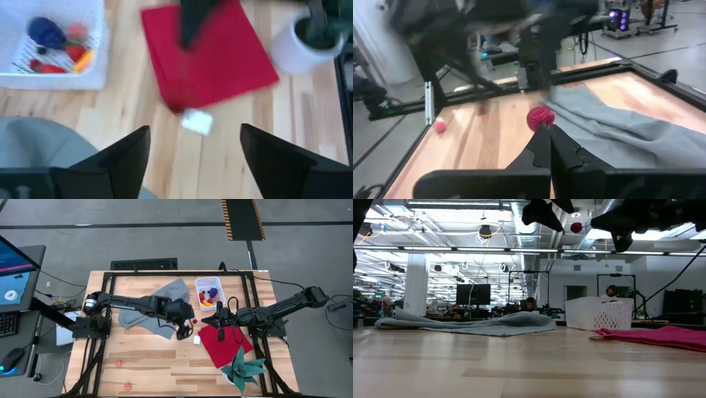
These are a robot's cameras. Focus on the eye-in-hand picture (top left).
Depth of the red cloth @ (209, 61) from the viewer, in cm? Depth: 35 cm.
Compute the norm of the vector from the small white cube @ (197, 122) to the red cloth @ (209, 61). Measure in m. It comes to 0.12 m.
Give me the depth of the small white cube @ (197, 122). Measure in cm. I'd estimate 32 cm.
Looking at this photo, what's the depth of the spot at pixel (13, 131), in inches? 10 in or so.
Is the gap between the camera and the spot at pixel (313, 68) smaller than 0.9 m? Yes.
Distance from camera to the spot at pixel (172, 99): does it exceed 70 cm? No.
